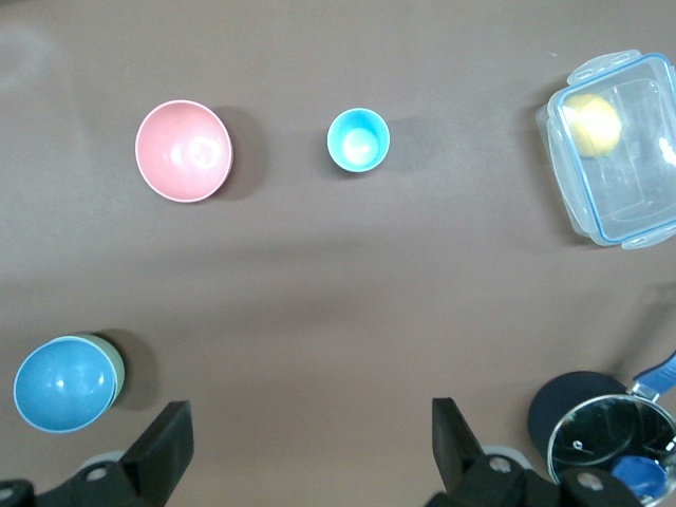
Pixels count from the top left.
camera-to-blue bowl @ (63, 383) distance: 25 inches.
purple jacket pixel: No purple jacket in this image.
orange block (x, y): Not in view.
